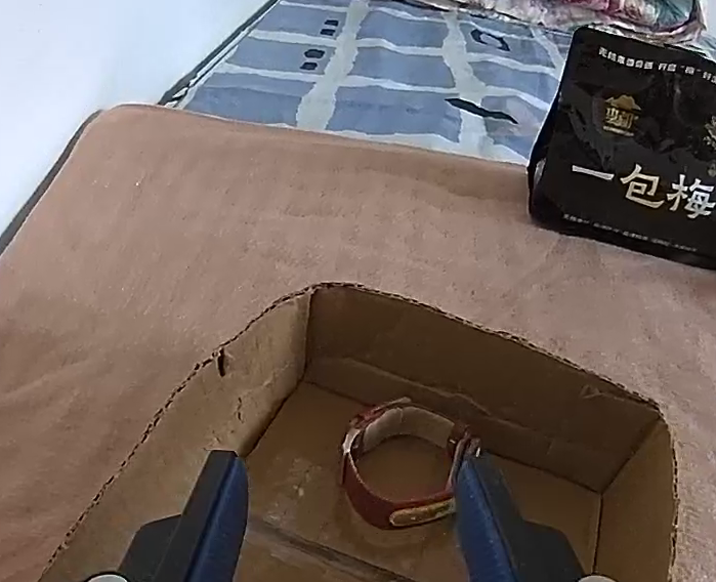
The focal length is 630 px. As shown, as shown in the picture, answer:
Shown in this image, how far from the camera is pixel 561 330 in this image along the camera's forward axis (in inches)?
14.26

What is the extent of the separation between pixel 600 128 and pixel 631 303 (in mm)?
120

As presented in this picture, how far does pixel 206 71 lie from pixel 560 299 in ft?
1.576

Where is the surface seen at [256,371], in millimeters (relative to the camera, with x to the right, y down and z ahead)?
(-41, 32, 253)

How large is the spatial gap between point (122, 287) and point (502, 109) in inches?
17.65

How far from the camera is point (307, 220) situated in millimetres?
419

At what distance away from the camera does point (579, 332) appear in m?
0.363

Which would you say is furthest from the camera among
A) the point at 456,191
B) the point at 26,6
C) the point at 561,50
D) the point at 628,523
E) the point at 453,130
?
the point at 561,50

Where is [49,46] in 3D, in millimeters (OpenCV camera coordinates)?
(-218, -175, 387)

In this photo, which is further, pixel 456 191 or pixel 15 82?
pixel 456 191

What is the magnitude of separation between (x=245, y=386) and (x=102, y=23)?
0.371 meters

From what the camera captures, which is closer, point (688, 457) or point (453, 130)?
point (688, 457)

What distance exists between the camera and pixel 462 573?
0.229 m

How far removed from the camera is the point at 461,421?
273 mm

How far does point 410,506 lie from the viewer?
0.773 ft

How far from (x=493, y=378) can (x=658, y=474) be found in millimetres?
81

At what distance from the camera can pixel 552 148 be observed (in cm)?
41.1

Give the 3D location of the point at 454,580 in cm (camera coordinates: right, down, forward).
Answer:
(3.8, 11.2, 22.7)

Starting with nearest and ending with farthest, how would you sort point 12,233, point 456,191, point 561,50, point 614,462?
point 614,462 < point 12,233 < point 456,191 < point 561,50

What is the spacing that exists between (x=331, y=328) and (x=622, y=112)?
263mm

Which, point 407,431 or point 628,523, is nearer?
point 628,523

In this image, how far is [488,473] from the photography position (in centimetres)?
11.1

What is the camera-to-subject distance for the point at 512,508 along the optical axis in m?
0.099
